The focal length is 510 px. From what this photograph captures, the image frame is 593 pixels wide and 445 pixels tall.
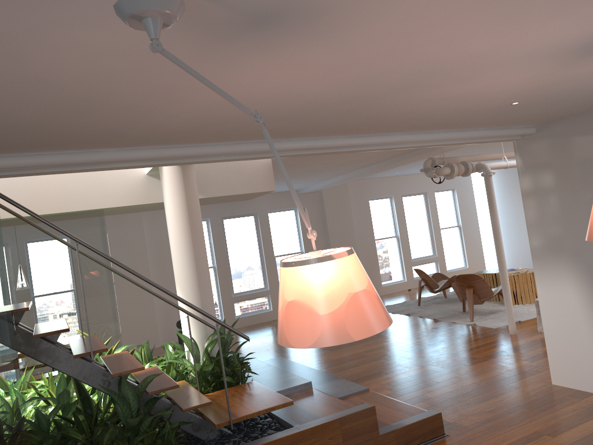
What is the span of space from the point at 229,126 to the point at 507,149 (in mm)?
8925

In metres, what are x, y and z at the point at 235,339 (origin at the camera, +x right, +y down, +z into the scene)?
(-1.11, 2.14, 9.42)

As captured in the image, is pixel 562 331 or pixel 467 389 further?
pixel 467 389

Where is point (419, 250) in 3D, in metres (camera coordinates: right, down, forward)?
(3.11, 0.70, 12.99)

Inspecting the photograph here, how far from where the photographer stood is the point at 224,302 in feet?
34.7

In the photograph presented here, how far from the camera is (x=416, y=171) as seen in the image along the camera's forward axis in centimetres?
1225

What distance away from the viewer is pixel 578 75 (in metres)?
2.87

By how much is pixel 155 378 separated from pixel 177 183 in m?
1.85

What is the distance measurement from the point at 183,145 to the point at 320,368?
4192mm

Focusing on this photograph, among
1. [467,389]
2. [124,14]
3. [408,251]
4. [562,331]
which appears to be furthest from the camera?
[408,251]

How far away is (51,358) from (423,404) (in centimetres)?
319

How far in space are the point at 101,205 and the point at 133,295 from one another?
191 inches

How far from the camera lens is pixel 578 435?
12.0 feet

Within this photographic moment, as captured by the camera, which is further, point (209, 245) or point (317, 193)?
point (317, 193)

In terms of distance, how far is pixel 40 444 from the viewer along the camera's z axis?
3201 millimetres

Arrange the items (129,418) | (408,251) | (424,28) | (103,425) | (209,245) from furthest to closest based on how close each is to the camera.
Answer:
(408,251), (209,245), (103,425), (129,418), (424,28)

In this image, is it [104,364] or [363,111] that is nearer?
[363,111]

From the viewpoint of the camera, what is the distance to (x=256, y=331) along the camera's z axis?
995 centimetres

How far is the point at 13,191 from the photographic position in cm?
486

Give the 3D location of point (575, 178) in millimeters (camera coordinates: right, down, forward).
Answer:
(2323, -369, 4279)

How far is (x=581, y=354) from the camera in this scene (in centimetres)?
442

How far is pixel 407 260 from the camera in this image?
12.7 m

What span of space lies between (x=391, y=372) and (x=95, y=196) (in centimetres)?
374
